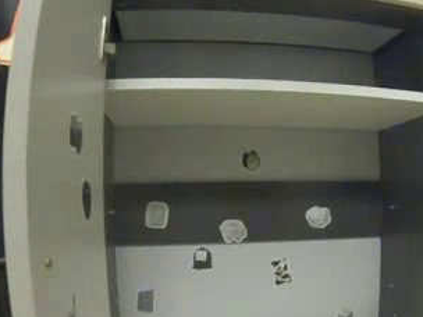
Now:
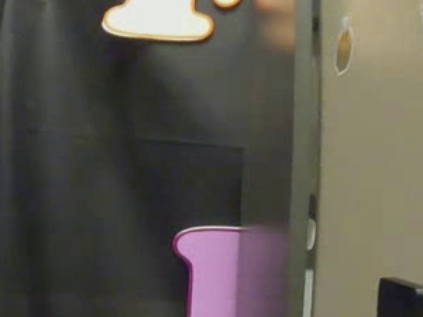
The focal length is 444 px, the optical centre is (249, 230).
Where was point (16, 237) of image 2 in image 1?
out of view
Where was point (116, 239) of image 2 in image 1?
hidden
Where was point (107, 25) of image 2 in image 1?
out of view
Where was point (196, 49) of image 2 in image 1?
hidden
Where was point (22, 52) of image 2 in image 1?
out of view
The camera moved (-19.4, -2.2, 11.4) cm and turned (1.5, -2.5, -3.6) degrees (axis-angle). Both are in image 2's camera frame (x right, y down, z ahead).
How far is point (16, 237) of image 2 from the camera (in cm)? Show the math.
Match in image 1: out of view, so can't triangulate
Depth by eye ≈ 58.1 cm
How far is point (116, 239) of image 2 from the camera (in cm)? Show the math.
Match in image 1: hidden, so can't triangulate
Depth by eye ≈ 63.6 cm
